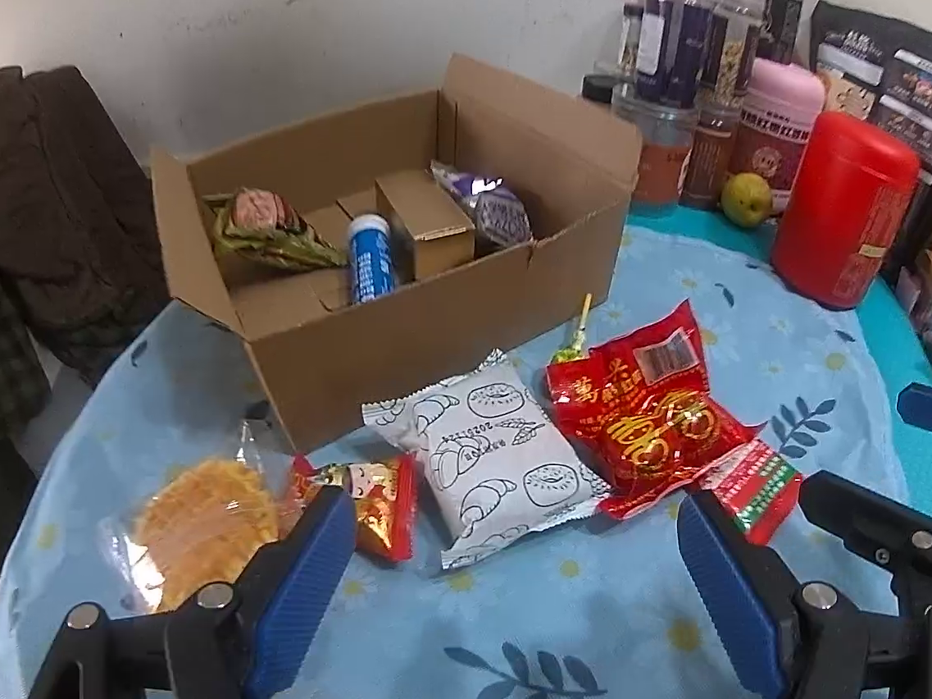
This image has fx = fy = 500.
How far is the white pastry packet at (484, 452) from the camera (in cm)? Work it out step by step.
Physical size ≈ 8.1 cm
Opposite edges: (445, 379), (528, 532)
Size in pixels = √((528 − 445)² + (532 − 379)²) = 174 px
Distance from the camera = focal length × physical size ÷ size in pixels = 500 × 8.1 ÷ 174 = 23.3 cm
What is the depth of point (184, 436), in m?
0.237
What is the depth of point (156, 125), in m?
0.715
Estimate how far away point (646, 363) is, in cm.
25.0
